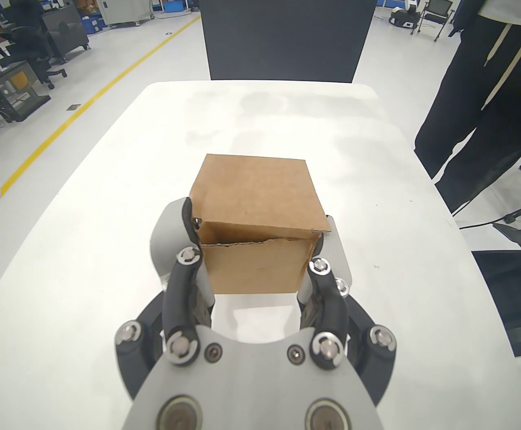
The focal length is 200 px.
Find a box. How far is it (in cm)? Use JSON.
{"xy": [263, 220], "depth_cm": 10.5}
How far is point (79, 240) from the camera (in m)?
0.248
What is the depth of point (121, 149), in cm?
35.4
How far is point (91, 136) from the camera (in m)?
1.549
